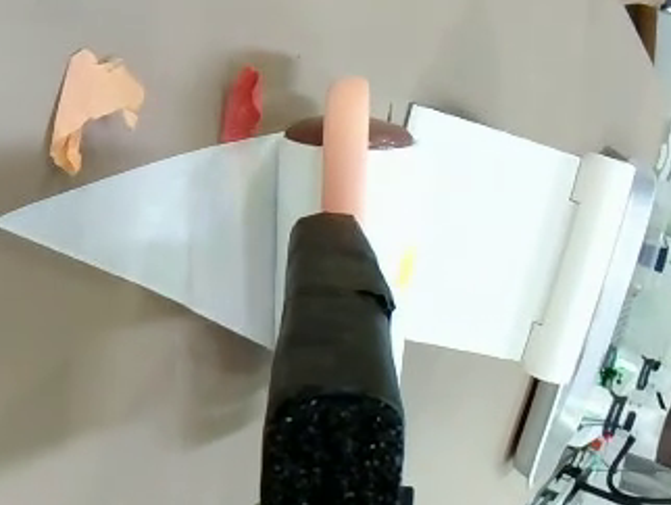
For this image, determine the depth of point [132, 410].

About 22.5 cm

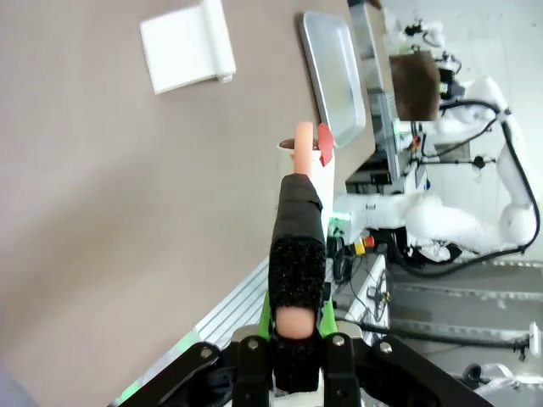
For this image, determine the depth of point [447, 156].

About 244.4 cm

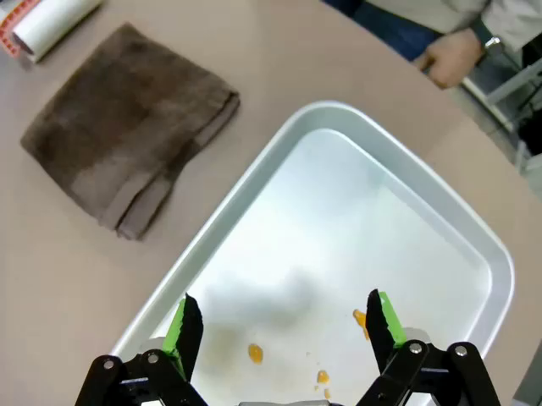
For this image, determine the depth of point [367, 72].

About 29.6 cm

